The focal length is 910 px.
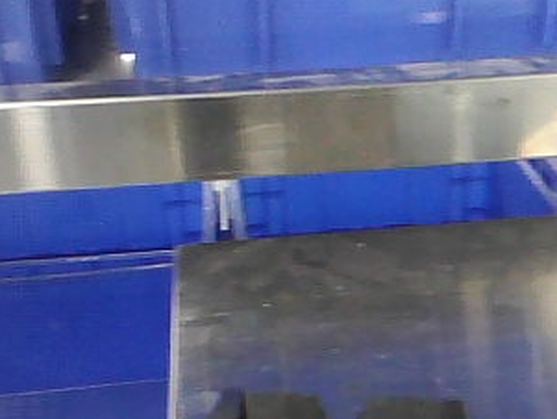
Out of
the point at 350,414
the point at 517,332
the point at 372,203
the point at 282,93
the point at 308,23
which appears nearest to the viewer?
the point at 350,414

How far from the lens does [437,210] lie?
1.39m

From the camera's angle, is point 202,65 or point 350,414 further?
point 202,65

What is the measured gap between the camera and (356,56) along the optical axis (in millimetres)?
630

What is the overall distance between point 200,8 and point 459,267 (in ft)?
0.79

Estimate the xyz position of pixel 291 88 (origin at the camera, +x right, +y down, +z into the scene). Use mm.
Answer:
(8, -76, 575)

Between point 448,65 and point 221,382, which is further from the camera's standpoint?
point 448,65

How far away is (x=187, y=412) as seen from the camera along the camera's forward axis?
452 mm

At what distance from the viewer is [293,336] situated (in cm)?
51.0

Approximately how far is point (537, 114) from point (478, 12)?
8.7 centimetres

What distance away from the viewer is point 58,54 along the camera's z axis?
62.6 centimetres

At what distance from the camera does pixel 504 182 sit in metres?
1.36

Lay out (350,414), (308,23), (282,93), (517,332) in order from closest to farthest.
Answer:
1. (350,414)
2. (517,332)
3. (282,93)
4. (308,23)

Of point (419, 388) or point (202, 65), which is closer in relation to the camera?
point (419, 388)

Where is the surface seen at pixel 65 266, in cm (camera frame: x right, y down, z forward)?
(-25.5, 6.9, 110.2)

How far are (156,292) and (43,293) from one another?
133 millimetres

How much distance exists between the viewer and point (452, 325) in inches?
20.19

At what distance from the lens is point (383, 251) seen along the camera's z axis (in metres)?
0.59

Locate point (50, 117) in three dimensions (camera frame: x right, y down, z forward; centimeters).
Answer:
(-13.9, -5.5, 56.6)

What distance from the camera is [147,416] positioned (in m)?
1.10

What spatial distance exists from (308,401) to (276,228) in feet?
4.19

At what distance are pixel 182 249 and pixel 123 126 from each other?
9.0 cm

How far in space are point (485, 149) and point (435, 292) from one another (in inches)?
4.41
